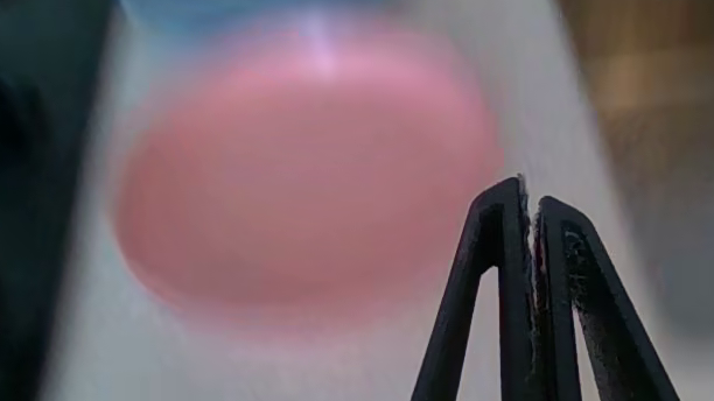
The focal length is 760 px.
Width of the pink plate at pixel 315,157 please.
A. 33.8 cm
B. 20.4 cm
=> B
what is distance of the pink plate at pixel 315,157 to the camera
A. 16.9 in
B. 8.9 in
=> A
